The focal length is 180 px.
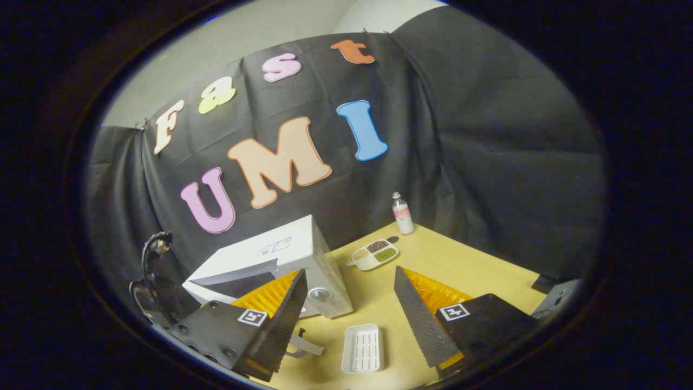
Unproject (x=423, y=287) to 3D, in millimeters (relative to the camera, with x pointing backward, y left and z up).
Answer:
(-99, -54, -69)

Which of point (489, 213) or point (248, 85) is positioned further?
point (489, 213)

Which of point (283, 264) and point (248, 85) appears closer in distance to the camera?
point (283, 264)

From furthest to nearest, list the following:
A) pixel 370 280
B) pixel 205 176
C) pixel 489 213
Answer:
pixel 489 213, pixel 205 176, pixel 370 280

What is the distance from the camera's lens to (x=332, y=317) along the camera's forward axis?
14.28 inches

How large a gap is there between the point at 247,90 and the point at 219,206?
595mm

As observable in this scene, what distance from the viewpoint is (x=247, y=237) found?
644 millimetres

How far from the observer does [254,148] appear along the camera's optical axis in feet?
1.927

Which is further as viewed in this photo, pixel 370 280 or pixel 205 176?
pixel 205 176

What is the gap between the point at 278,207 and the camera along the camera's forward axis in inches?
25.79

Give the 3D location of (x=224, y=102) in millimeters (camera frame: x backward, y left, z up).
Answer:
(-508, 547, 502)

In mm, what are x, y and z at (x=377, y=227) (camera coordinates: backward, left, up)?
(-765, -138, -138)

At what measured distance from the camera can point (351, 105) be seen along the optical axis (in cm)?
63.6

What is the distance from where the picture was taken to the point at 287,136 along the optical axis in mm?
609

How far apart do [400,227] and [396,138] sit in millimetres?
428

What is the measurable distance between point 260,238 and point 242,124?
522 mm

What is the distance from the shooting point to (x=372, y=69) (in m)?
0.617

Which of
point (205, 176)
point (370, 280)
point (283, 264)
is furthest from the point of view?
point (205, 176)

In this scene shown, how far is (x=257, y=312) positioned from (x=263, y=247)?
37.0cm

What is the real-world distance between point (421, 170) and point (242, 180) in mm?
791

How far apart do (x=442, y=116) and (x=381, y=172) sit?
459 millimetres

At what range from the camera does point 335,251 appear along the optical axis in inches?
27.90

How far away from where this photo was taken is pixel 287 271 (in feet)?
0.938
